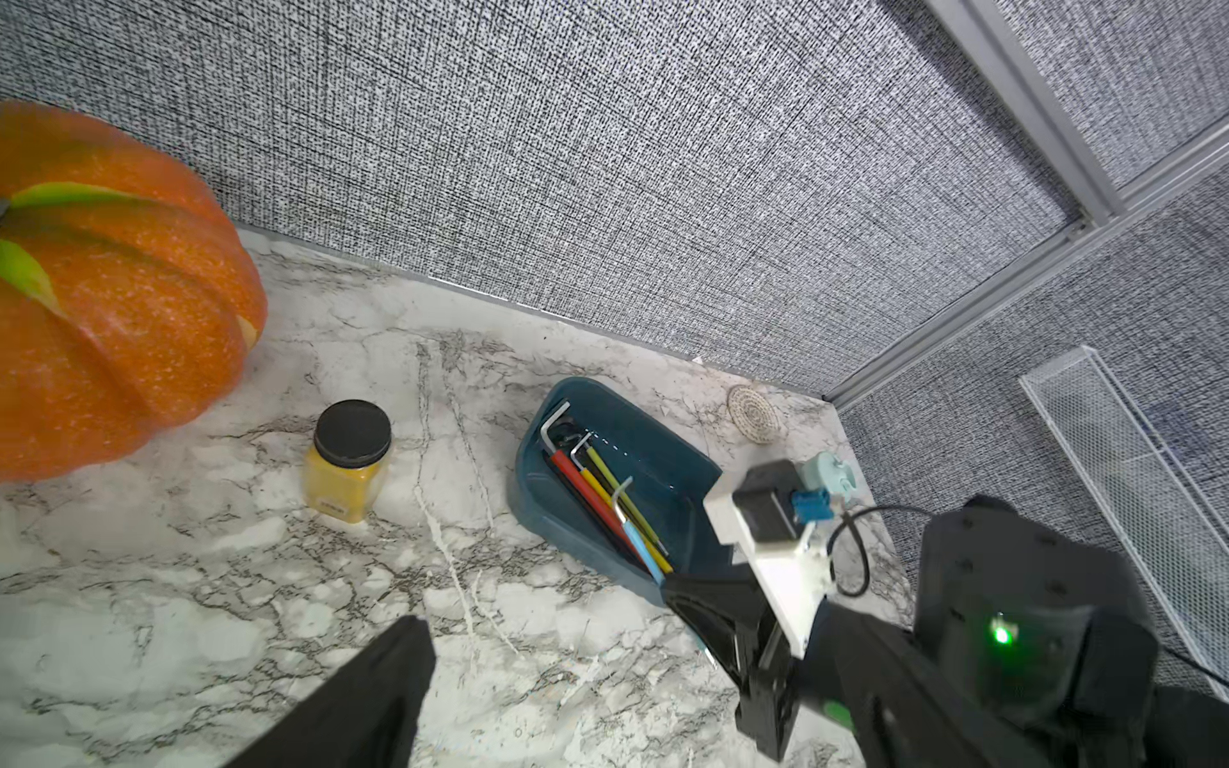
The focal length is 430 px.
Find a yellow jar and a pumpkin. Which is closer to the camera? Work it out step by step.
Yellow jar: pixel (347, 454), depth ~ 27.1 cm
Pumpkin: pixel (130, 281), depth ~ 23.4 cm
Compare the depths: 23.4 < 27.1
Closer to the camera: pumpkin
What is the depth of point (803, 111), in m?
0.457
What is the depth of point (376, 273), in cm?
46.5
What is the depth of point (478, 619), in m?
0.354
